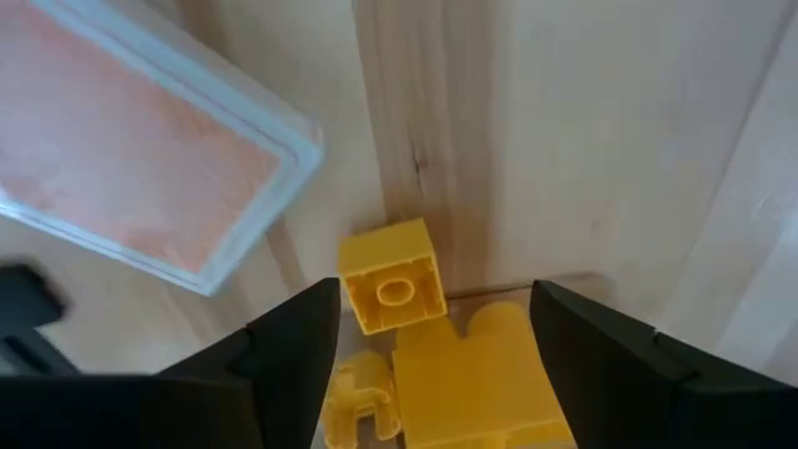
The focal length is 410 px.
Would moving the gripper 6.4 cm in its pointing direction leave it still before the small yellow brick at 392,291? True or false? False.
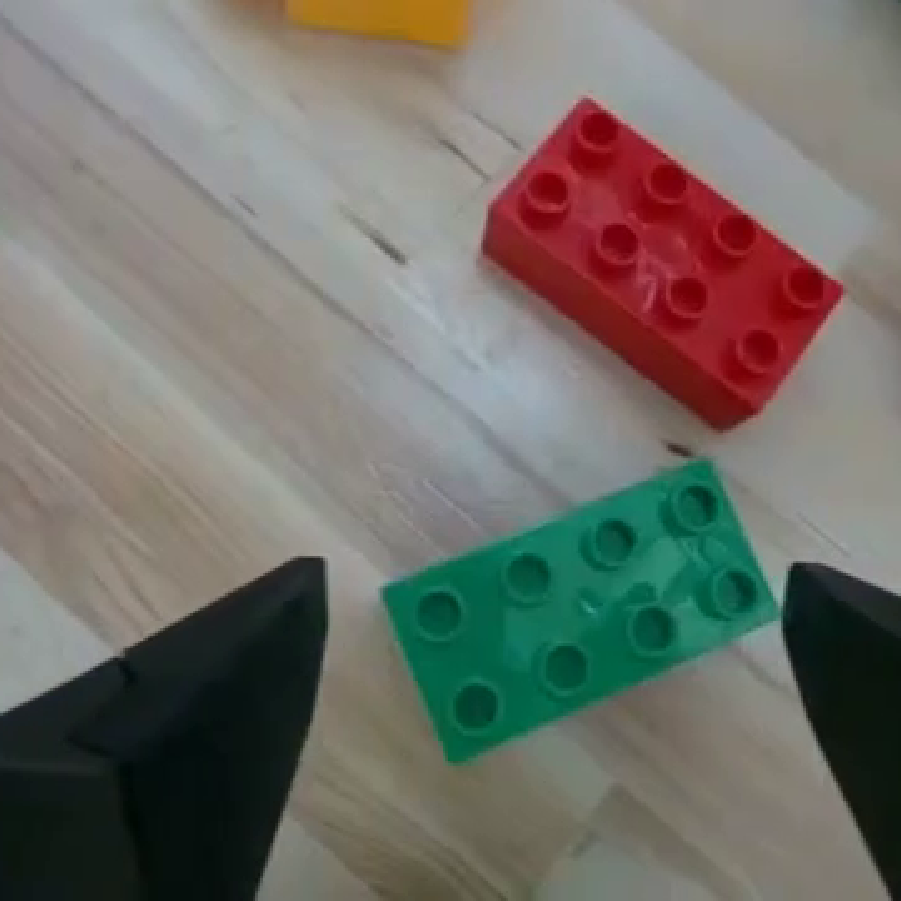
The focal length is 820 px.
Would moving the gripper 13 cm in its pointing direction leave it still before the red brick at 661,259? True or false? False.
